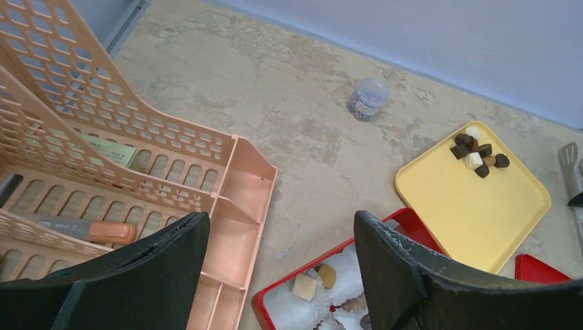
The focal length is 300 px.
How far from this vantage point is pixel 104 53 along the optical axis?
0.907ft

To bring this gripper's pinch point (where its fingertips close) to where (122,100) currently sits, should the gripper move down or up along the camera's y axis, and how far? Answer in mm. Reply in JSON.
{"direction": "up", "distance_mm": 103}

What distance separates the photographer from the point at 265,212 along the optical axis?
15.01 inches

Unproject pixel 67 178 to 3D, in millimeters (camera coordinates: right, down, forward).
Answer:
(-282, 13, 360)

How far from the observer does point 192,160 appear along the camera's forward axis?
0.419 m

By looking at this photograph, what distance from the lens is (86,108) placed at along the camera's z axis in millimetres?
371

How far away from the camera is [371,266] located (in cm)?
11.4

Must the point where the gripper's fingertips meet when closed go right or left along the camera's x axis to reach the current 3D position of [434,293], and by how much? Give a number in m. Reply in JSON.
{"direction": "right", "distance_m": 0.038}

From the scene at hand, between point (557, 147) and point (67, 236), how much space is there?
0.929 metres

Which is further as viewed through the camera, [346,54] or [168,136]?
[346,54]

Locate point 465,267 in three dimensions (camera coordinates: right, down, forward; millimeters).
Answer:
(46, 27, 80)

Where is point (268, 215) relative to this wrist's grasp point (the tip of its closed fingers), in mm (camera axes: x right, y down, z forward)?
(-31, 42, 271)

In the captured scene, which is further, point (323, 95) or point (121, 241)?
point (323, 95)

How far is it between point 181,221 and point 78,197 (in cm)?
32.5

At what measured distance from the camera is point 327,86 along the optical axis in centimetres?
56.8

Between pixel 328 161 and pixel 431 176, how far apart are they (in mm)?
199

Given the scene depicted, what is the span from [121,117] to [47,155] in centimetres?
9.9

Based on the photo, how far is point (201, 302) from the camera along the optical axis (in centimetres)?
31.1

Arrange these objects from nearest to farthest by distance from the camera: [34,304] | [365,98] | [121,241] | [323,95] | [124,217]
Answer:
[34,304] → [121,241] → [124,217] → [365,98] → [323,95]

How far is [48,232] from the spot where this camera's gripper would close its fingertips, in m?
0.229

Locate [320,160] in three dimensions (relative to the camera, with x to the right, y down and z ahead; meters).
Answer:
(0.039, -0.012, 0.485)

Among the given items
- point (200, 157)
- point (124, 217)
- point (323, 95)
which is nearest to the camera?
point (124, 217)

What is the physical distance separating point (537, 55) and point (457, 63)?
0.500ft

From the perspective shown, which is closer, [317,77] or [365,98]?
[365,98]

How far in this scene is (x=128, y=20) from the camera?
1.709 ft

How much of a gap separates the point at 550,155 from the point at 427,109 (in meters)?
0.319

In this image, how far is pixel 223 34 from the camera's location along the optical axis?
556 millimetres
